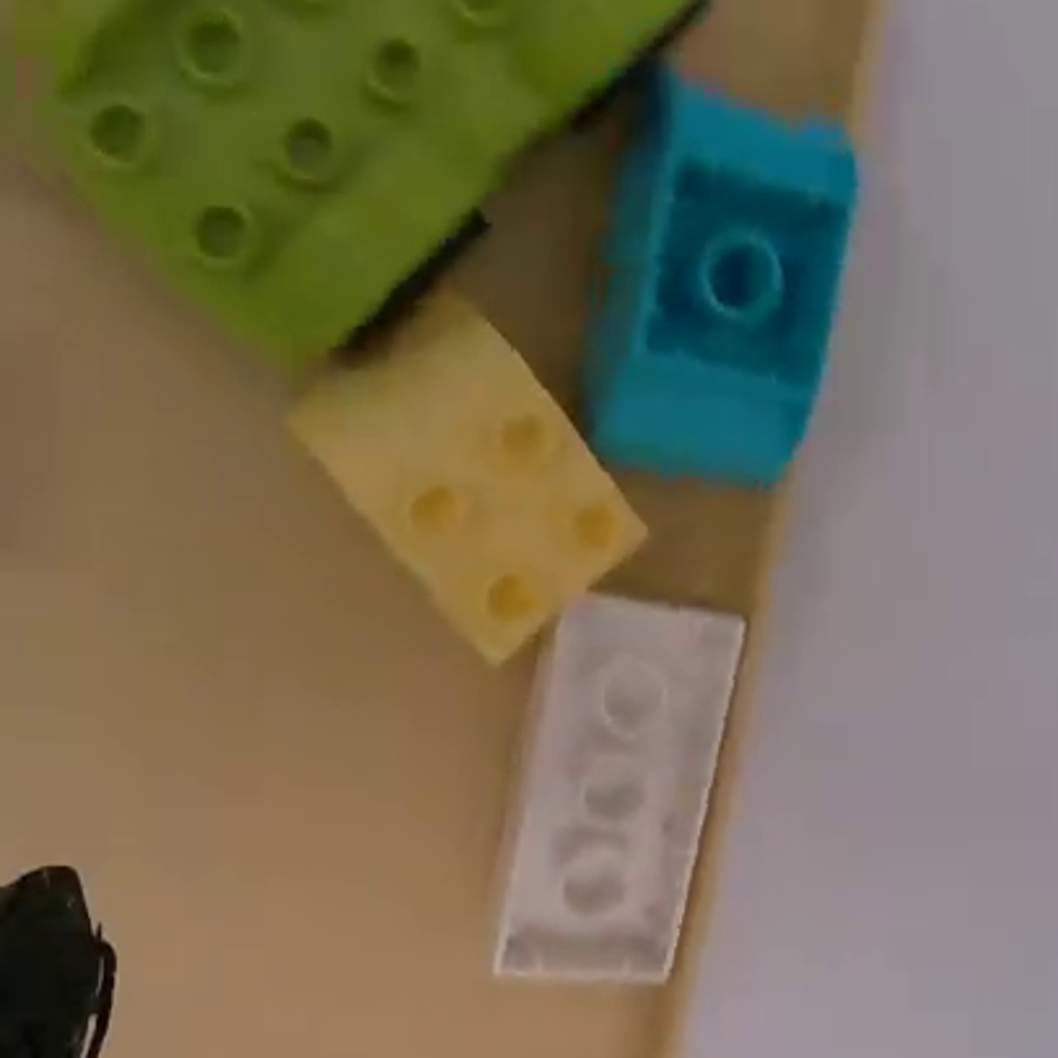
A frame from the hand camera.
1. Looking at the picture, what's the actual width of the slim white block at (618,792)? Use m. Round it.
Approximately 0.03 m.
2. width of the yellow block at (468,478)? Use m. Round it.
Approximately 0.05 m.
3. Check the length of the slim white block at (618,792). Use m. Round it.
Approximately 0.06 m.
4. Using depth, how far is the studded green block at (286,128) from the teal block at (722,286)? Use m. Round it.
Approximately 0.07 m.
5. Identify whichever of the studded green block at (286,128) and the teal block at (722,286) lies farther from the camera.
The teal block.
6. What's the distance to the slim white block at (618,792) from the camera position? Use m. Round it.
Approximately 0.17 m.
